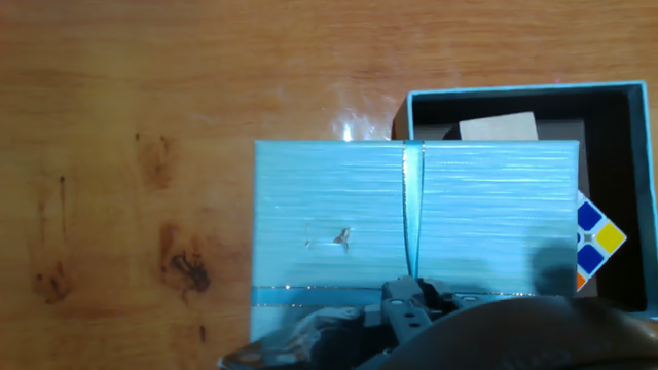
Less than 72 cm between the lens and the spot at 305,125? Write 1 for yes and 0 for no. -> 1
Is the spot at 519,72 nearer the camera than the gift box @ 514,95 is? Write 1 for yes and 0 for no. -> 0
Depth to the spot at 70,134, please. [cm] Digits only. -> 36.0
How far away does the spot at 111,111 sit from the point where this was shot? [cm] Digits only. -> 36.1
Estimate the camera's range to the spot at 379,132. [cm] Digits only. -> 35.8
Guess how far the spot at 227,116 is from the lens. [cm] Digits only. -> 36.0
